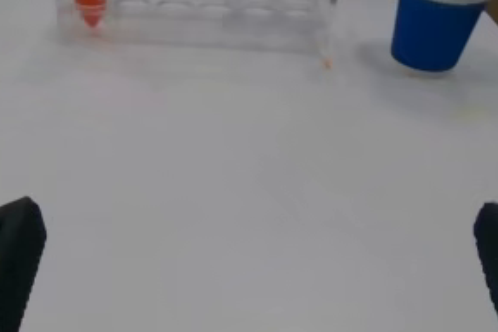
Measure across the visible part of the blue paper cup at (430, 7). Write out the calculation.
True span ~ 6.6 cm
Edge pixels: (398, 2), (479, 15)
Span in the image = sqrt((479 - 398)**2 + (15 - 2)**2) = 82 px
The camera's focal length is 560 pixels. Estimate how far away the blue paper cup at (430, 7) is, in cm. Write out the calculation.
Distance = focal length * true span / span in the image = 560 * 6.6 / 82 = 45.1 cm
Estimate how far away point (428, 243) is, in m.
0.343
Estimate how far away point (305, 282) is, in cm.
31.3
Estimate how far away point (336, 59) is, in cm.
51.2
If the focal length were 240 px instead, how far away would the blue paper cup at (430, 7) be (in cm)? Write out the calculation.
Distance = focal length * true span / span in the image = 240 * 6.6 / 82 = 19.3 cm
